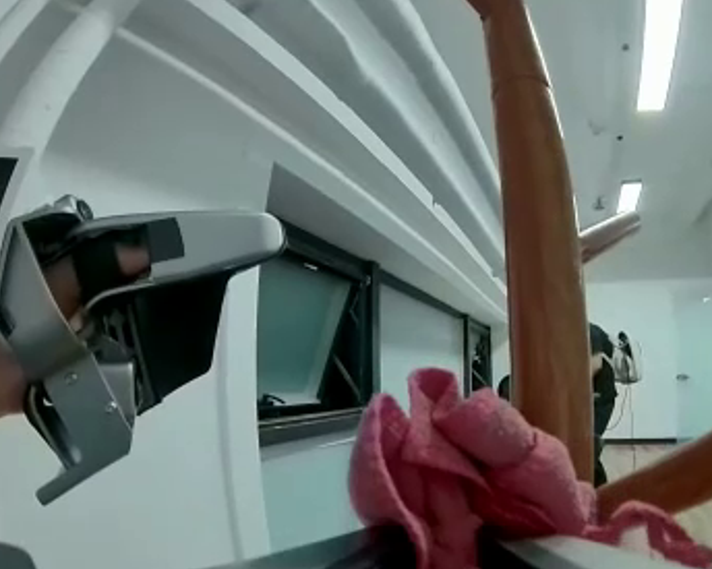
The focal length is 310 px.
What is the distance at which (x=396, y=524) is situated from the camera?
8.0 cm

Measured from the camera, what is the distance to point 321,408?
68.75 inches

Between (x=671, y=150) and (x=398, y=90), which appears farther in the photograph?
(x=671, y=150)

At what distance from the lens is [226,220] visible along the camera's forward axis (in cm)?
16.2

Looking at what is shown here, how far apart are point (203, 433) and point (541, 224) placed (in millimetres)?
910

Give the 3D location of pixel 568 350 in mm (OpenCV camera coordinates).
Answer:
(77, 21, 96)

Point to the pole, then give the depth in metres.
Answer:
(539, 222), 0.117 metres

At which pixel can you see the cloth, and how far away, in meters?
(454, 468), 0.082 meters

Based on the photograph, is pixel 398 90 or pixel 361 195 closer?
pixel 398 90

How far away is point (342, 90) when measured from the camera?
990 mm

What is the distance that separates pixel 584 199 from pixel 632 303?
1.601 meters

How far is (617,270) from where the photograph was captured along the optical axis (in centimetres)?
339.6

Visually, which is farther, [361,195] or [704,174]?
[704,174]

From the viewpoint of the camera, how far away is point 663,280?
9.682 ft

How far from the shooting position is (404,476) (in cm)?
8.7

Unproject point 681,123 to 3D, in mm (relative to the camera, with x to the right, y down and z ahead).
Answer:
(2584, -1672, 1772)

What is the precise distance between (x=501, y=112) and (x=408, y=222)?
1.724m

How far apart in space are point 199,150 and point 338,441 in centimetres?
128.3

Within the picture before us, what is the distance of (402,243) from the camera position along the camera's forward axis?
1707 millimetres
